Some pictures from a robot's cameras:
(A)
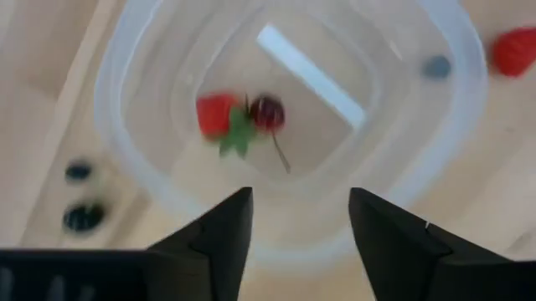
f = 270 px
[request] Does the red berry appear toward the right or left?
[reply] right
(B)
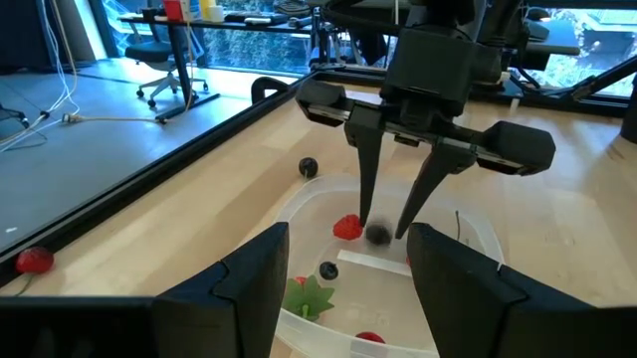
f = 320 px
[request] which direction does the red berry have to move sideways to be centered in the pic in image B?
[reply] right
